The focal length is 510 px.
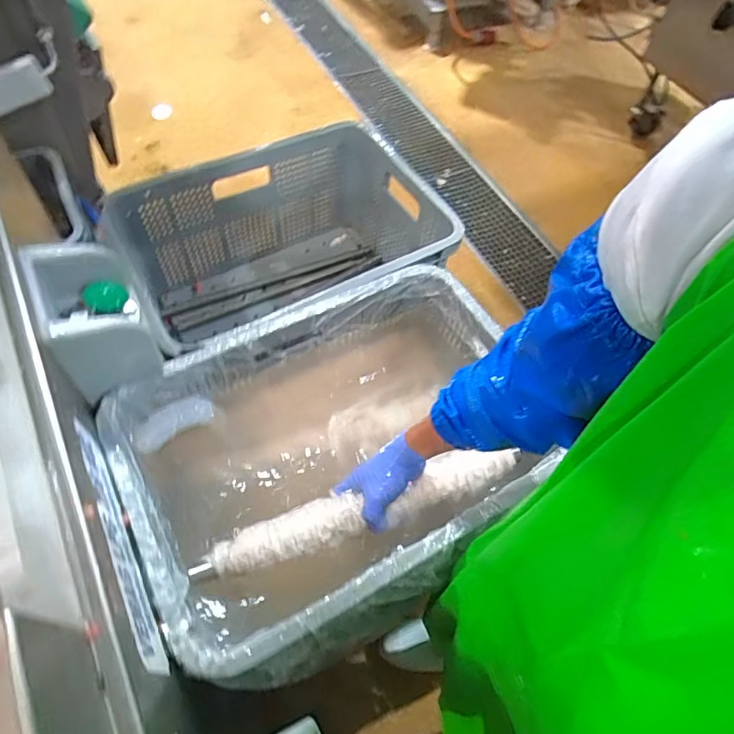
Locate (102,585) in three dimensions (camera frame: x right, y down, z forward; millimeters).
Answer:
(-210, 173, 406)

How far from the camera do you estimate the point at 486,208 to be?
214.4 centimetres

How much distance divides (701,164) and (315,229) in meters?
0.993

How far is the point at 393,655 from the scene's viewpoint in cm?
115.7

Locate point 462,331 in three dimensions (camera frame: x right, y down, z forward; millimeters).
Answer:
(148, -55, 794)

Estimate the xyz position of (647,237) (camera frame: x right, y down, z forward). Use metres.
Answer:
(0.132, -0.061, 0.241)

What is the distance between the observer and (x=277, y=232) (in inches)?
43.36

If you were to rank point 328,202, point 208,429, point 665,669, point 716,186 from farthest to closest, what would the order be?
point 328,202, point 208,429, point 665,669, point 716,186

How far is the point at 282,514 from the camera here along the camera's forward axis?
0.647 meters

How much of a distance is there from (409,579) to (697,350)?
441mm

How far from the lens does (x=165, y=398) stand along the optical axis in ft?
2.273

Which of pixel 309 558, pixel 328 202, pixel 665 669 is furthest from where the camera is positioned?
pixel 328 202

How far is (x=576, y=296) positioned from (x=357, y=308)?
1.516 ft

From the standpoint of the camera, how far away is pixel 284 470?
27.26 inches

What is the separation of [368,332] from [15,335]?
1.551ft

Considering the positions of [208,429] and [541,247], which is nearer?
[208,429]

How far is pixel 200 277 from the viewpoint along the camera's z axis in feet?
3.520

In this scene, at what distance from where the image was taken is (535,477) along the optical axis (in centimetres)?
60.3

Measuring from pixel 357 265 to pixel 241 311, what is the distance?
0.273 metres

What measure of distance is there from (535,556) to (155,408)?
0.529 m

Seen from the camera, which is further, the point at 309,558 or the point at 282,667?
the point at 309,558

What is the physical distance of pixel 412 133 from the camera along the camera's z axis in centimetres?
237.3

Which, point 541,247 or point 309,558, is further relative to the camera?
point 541,247
